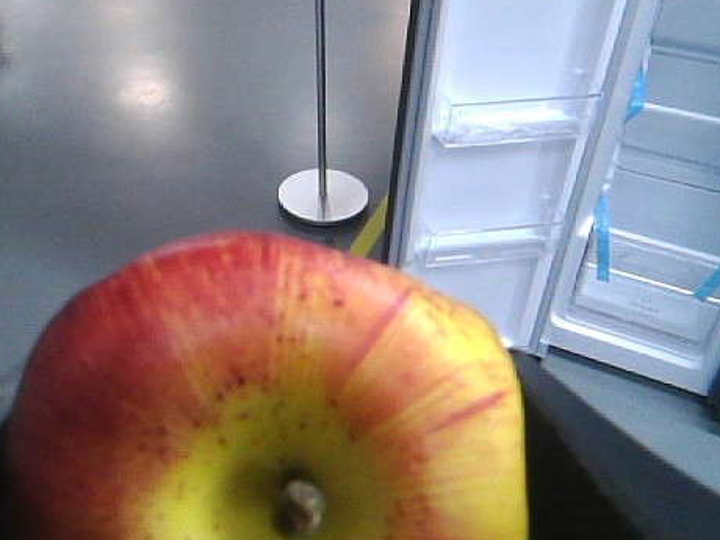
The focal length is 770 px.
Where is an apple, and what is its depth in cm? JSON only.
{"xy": [259, 421], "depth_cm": 8.9}
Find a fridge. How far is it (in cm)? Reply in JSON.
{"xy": [589, 190], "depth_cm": 153.2}
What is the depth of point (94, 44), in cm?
329.9
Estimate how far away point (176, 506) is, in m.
0.09
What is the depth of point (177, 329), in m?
0.09
